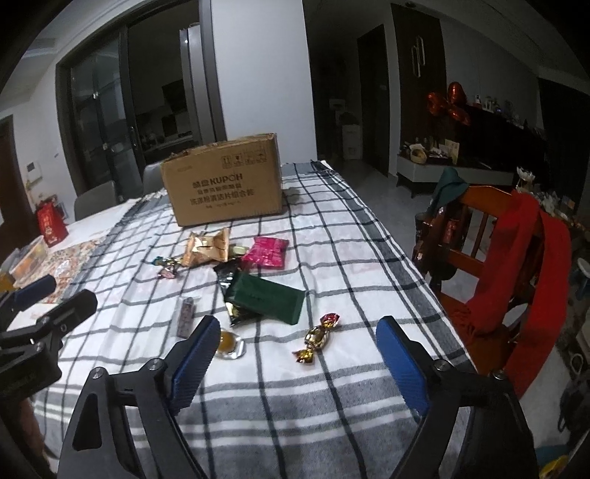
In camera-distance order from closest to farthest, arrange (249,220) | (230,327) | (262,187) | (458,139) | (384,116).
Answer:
(230,327)
(262,187)
(249,220)
(458,139)
(384,116)

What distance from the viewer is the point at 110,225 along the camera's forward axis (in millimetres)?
569

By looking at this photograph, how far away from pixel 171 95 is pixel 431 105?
12.095 feet

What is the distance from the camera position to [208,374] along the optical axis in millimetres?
196

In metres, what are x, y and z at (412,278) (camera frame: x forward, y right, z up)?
(0.276, 0.152, -0.032)

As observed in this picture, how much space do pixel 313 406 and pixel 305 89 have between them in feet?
5.171

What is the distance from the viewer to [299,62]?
1.069 metres

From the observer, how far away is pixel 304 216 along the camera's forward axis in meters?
0.440

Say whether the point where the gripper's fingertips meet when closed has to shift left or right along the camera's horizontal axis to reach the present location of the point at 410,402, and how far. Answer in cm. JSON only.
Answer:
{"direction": "right", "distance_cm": 4.0}

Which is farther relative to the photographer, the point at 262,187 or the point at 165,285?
the point at 262,187

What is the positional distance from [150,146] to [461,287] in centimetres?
440.0

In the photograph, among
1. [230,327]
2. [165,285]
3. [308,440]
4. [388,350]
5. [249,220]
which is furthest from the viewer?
[249,220]

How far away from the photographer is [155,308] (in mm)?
273

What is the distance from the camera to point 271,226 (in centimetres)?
42.4

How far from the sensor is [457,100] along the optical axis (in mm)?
1676

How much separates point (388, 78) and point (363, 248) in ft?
9.108

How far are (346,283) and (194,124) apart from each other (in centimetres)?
178.7

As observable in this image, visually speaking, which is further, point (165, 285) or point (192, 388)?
point (165, 285)

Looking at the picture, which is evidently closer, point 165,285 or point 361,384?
point 361,384

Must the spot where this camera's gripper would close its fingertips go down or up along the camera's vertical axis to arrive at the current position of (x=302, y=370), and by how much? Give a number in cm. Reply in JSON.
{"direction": "down", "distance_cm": 7.5}

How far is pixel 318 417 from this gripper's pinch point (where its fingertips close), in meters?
0.108

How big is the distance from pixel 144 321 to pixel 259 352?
179 millimetres

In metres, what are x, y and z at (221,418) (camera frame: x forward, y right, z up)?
(0.158, -0.070, -0.149)

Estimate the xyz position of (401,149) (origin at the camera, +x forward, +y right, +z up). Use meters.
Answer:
(2.192, 1.166, 1.189)

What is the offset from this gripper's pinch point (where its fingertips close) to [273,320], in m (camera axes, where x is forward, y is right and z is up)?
(0.121, -0.030, -0.039)

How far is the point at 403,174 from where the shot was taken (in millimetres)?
2201

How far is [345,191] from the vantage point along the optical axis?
0.525 meters
